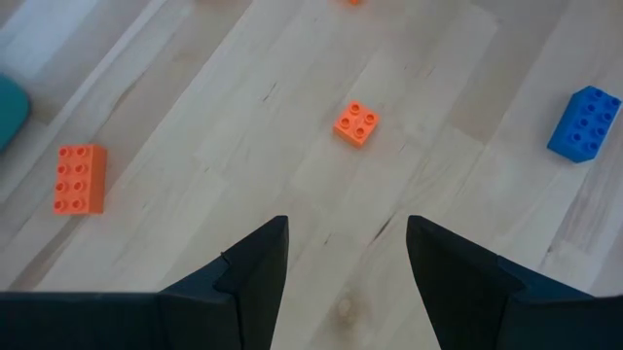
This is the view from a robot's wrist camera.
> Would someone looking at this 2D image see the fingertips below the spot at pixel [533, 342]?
No.
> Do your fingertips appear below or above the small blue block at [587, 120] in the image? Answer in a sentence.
The fingertips appear below the small blue block at [587, 120] in the image.
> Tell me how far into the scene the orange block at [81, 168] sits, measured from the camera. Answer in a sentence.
The z-distance from the camera to the orange block at [81, 168] is 28.5 centimeters.
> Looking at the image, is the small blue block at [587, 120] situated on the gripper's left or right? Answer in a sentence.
The lateral correction needed for the small blue block at [587, 120] is to the right.
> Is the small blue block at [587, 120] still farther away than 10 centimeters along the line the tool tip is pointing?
Yes
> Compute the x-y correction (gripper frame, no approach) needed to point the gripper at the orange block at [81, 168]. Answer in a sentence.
The in-plane displacement from the gripper axis to the orange block at [81, 168] amounts to 22.4 centimeters left and 3.4 centimeters down.
